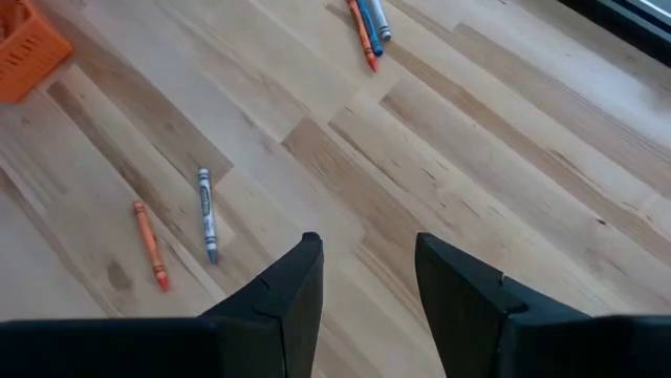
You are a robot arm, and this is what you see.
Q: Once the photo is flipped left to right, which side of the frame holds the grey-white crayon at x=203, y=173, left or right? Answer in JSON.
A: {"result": "right"}
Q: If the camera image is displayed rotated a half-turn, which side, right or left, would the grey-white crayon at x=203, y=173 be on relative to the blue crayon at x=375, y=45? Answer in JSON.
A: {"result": "right"}
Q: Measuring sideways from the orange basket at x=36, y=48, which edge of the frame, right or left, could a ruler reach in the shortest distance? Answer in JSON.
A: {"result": "left"}
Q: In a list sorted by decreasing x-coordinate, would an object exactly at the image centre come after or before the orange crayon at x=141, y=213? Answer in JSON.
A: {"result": "before"}
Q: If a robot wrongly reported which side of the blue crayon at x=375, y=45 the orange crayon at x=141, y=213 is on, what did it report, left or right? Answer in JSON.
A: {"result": "right"}
